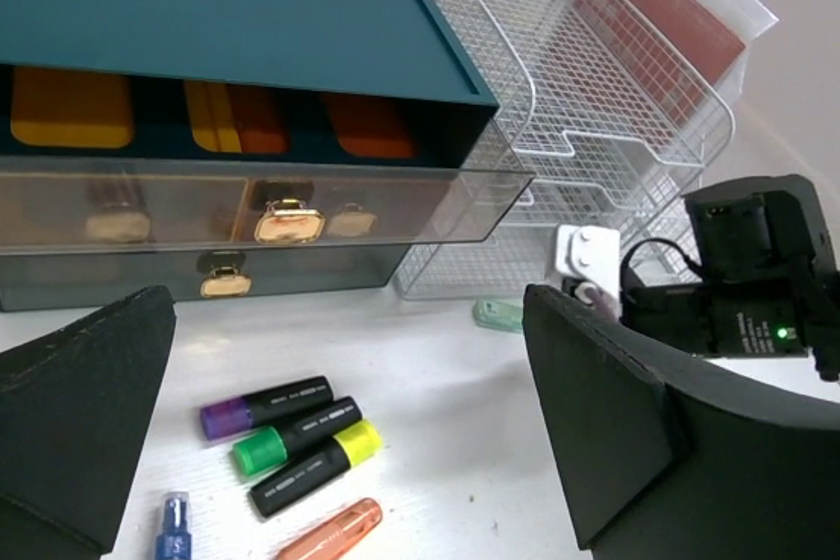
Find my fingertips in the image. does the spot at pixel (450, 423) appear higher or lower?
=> The spot at pixel (450, 423) is lower in the image.
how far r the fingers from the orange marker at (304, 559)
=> About 31.8 centimeters from the orange marker at (304, 559).
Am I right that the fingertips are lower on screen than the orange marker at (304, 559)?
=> No.
